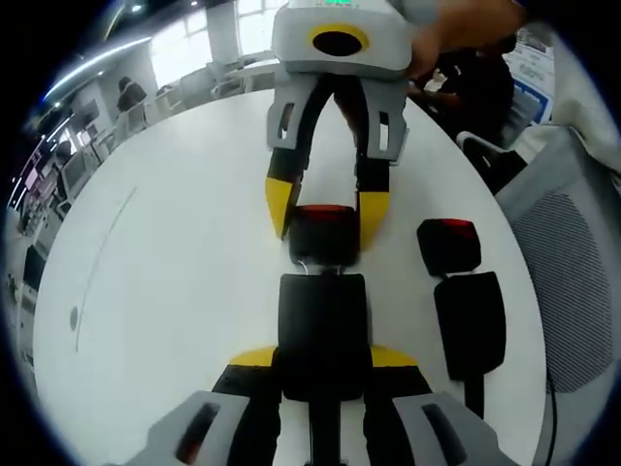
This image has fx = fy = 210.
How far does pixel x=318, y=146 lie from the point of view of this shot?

Along the camera's viewing axis, pixel x=318, y=146 is 25.4 cm out.

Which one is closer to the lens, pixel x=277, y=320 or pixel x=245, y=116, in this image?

Out of pixel x=277, y=320 and pixel x=245, y=116, closest to the camera is pixel x=277, y=320.

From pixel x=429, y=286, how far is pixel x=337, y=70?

The 3D distance between pixel x=429, y=286 and pixel x=337, y=70 comes to 17.6 cm.

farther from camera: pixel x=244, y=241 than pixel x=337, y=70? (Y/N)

Y

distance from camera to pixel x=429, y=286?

Pixel x=429, y=286 lies at roughly 14.8 cm from the camera.

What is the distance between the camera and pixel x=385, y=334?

The camera sees pixel x=385, y=334 at a depth of 13.1 cm.

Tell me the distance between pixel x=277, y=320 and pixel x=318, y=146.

distance from pixel x=277, y=320 to pixel x=318, y=146 is roughly 22.3 cm

